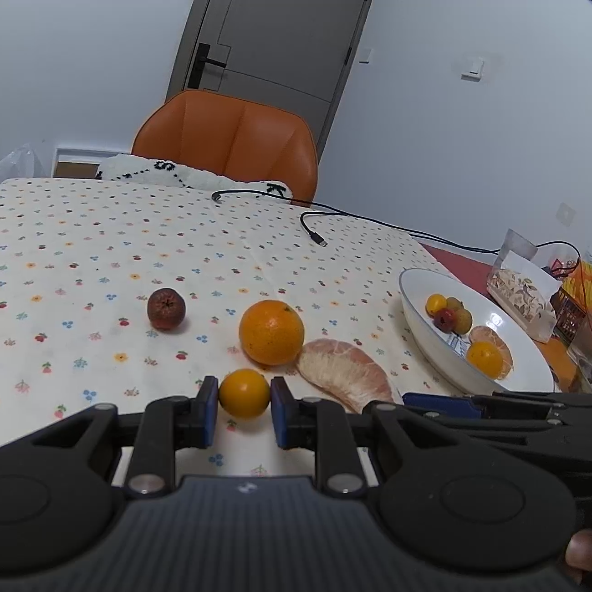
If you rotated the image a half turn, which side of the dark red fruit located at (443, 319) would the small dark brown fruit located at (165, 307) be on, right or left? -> right
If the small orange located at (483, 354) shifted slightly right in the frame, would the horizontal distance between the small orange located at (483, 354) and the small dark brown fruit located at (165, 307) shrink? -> no
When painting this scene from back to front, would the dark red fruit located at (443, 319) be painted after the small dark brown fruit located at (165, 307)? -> no
